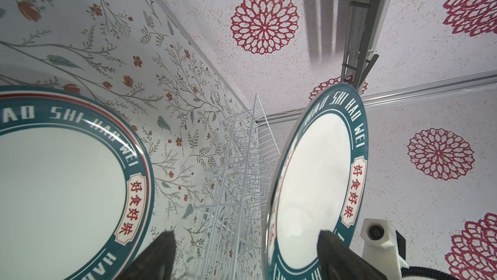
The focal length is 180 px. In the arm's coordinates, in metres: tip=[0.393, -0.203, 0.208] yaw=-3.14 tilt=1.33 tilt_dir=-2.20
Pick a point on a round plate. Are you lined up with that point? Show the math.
Round plate: pixel (77, 174)
Where the gripper would land if it went straight down: (32, 237)
Error right in the picture ≈ 0.015 m
Error up in the picture ≈ 0.057 m
Picture right, in the arm's axes = (cos(yaw), sin(yaw)) = (cos(-3.14), sin(-3.14)) = (-1.000, -0.002)
Picture up, in the arm's axes = (-sin(yaw), cos(yaw)) = (0.002, -1.000)
Move = error right × picture right + error up × picture up = 0.015 × (-1.000, -0.002) + 0.057 × (0.002, -1.000) = (-0.015, -0.057) m
Target = tip + move = (0.393, -0.203) + (-0.015, -0.057) = (0.378, -0.260) m
Length of the move = √((-0.015)² + (-0.057)²) = 0.059 m
Lined up (within 0.02 m)? 0.059 ≥ 0.02, so no
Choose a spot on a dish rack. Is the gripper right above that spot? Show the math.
Dish rack: pixel (230, 259)
Where the gripper would land if it went straight down: (32, 237)
Error right in the picture ≈ 0.394 m
Error up in the picture ≈ -0.064 m
Picture right, in the arm's axes = (cos(yaw), sin(yaw)) = (cos(-3.14), sin(-3.14)) = (-1.000, -0.002)
Picture up, in the arm's axes = (-sin(yaw), cos(yaw)) = (0.002, -1.000)
Move = error right × picture right + error up × picture up = 0.394 × (-1.000, -0.002) + (-0.064) × (0.002, -1.000) = (-0.394, 0.063) m
Target = tip + move = (0.393, -0.203) + (-0.394, 0.063) = (-0.001, -0.140) m
Length of the move = √((-0.394)² + 0.063²) = 0.399 m
Lined up (within 0.02 m)? 0.399 ≥ 0.02, so no
